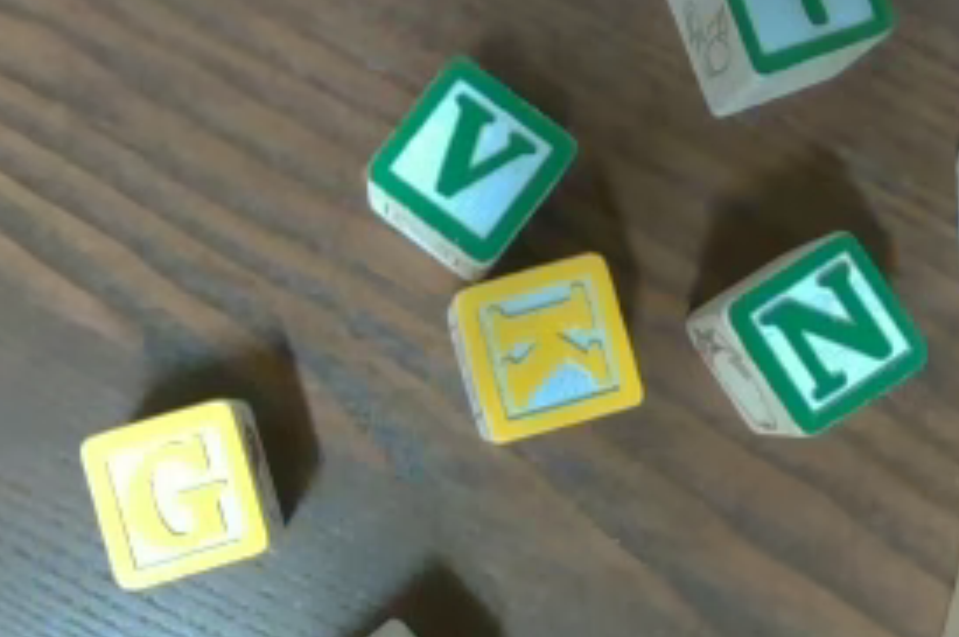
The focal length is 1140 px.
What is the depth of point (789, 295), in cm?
21.4
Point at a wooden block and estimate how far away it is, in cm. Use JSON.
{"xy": [176, 467], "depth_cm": 21.5}
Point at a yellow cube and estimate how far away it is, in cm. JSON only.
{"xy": [551, 376], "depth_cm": 21.4}
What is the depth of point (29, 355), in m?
0.25
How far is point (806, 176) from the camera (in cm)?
24.6
